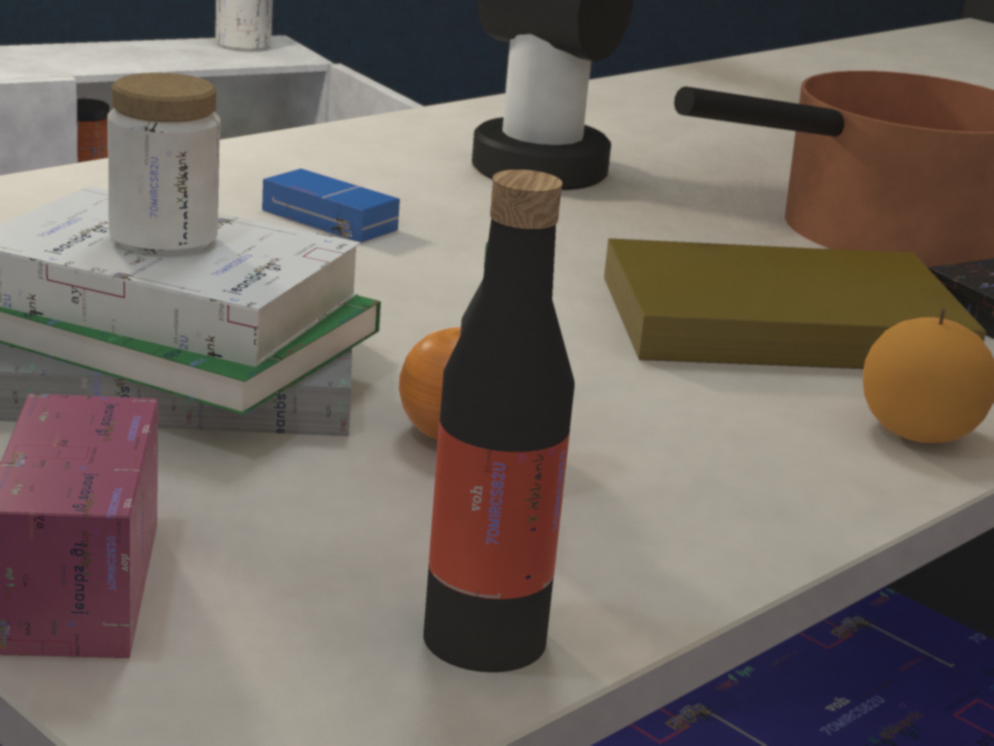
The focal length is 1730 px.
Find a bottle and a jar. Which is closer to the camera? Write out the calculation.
Bottle: pixel (502, 446), depth ≈ 76.5 cm
Jar: pixel (163, 163), depth ≈ 100.9 cm
Comparison: 76.5 < 100.9
Answer: bottle
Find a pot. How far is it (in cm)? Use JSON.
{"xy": [880, 162], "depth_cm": 138.5}
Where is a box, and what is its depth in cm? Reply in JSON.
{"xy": [77, 525], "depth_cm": 76.7}
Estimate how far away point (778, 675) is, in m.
2.499
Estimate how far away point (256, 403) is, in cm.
98.8
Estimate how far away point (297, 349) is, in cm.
101.3
